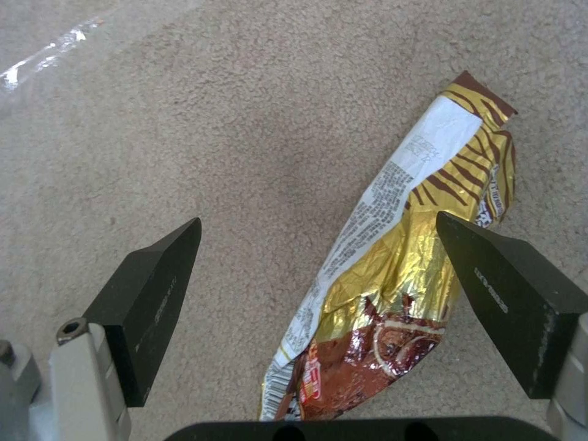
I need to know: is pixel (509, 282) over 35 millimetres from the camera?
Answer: yes
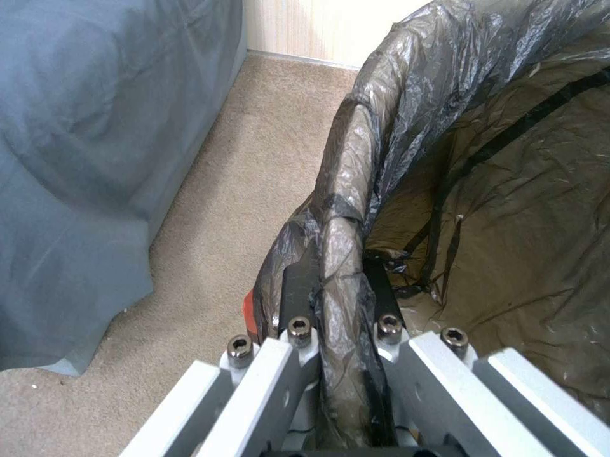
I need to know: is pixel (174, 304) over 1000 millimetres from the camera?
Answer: no
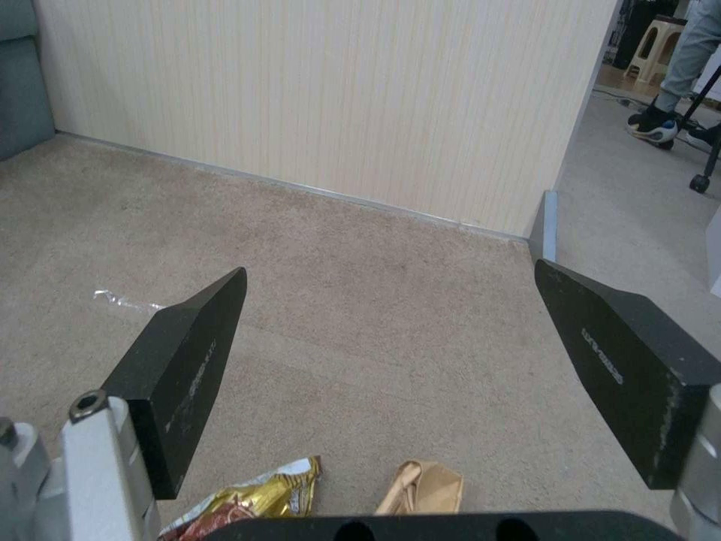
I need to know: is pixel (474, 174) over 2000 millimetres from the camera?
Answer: no
